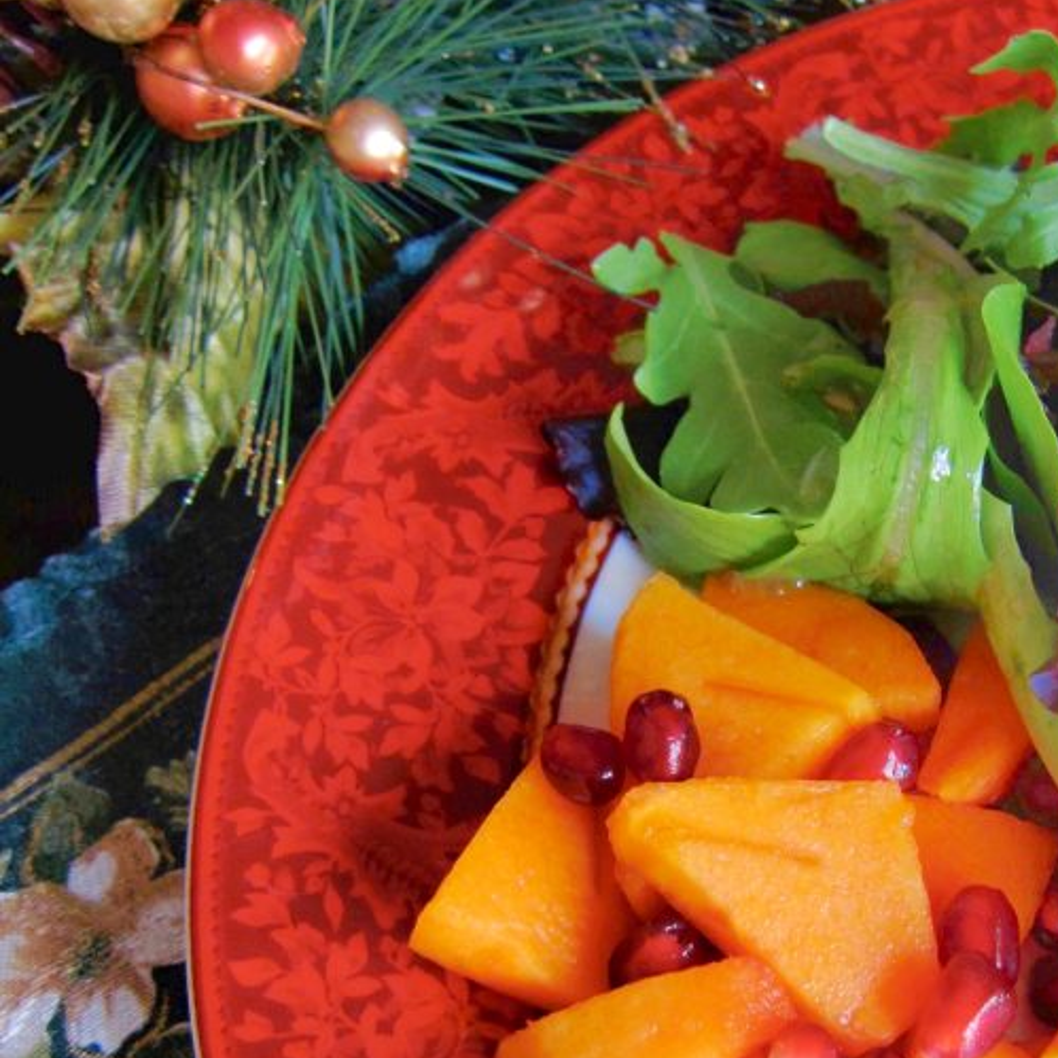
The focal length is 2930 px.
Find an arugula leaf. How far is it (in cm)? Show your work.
Pixel: (732, 380)
Opposite edges: (647, 240), (810, 518)
Apparent size = sqrt((810 - 647)^2 + (518 - 240)^2) = 322 px
Real size: about 4.4 cm
Distance from the camera = focal length * real size / apparent size = 2930 * 4.4 / 322 = 40.0 cm
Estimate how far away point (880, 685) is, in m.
0.378
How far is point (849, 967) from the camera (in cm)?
35.8
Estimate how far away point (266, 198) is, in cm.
38.2
